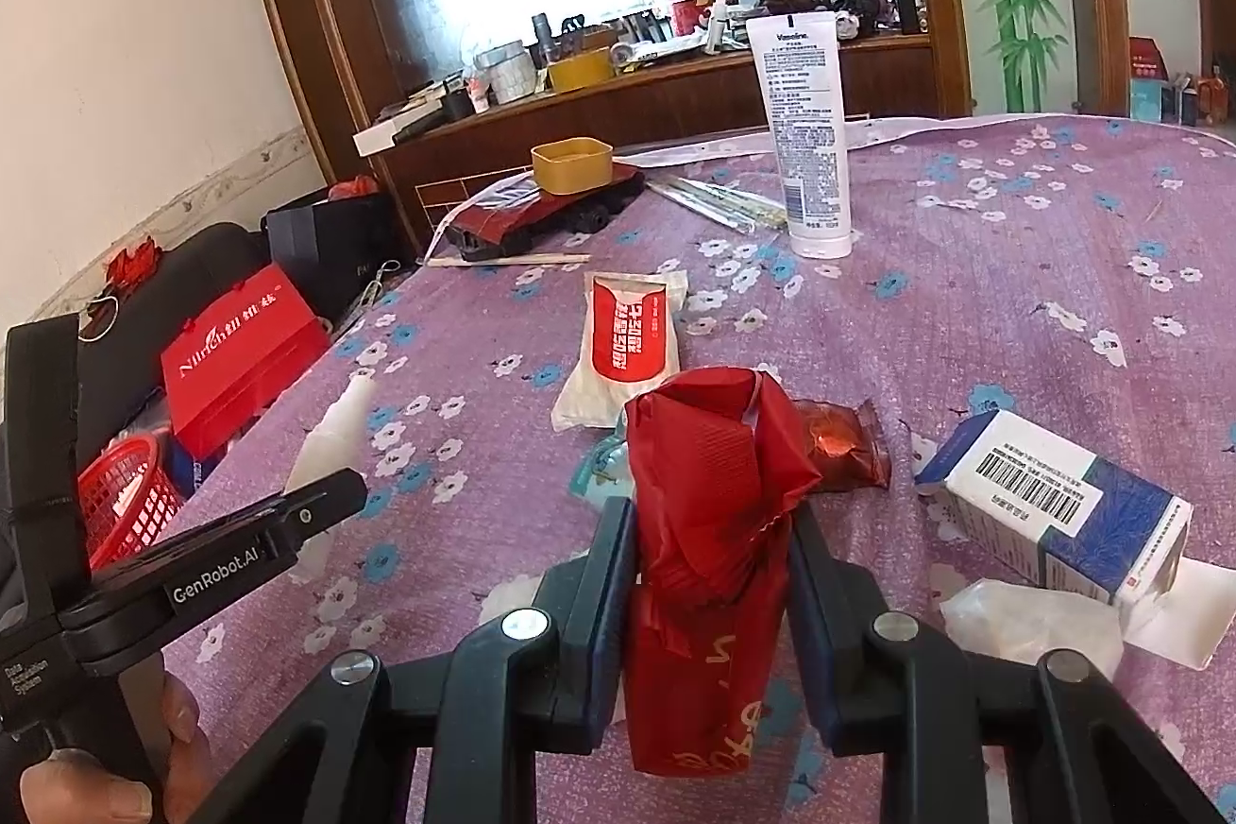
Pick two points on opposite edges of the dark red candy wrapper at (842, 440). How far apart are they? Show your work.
Real span ≈ 3.4 cm
Edges: (834, 403), (854, 489)
Apparent span = √((854 − 834)² + (489 − 403)²) = 88 px
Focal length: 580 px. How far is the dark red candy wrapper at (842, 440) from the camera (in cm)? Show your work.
Depth = focal length × real span / apparent span = 580 × 3.4 / 88 = 22.4 cm
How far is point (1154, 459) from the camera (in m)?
0.184
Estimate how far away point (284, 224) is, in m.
1.014
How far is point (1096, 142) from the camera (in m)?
0.471
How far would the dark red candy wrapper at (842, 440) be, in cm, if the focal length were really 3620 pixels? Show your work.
Depth = focal length × real span / apparent span = 3620 × 3.4 / 88 = 139.9 cm
